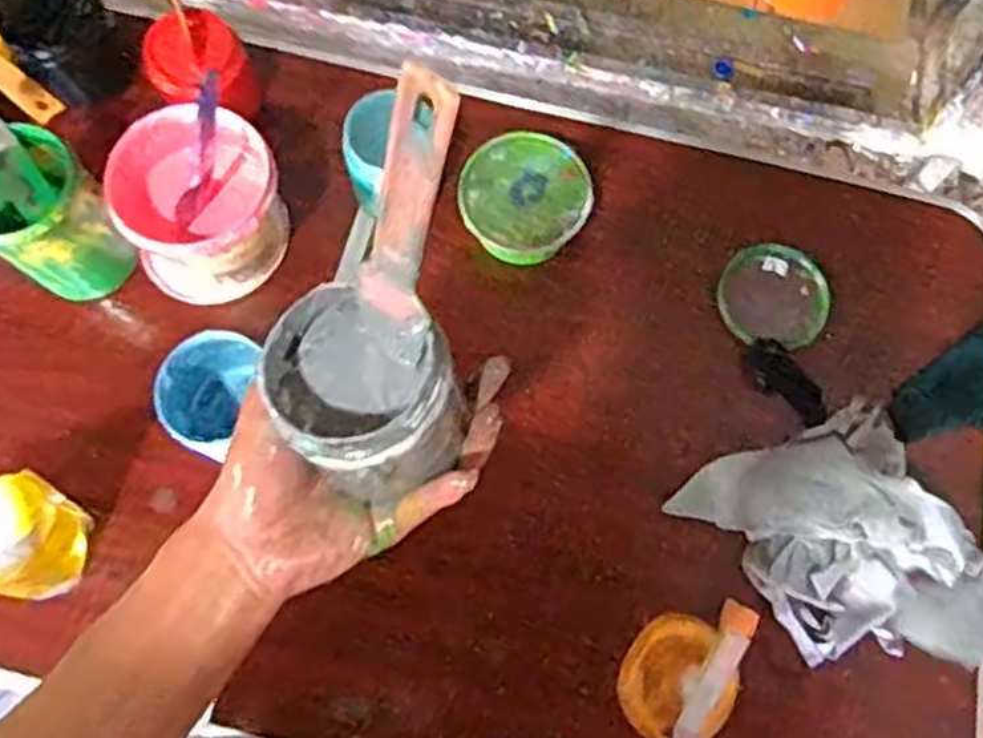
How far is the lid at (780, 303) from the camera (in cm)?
84.9
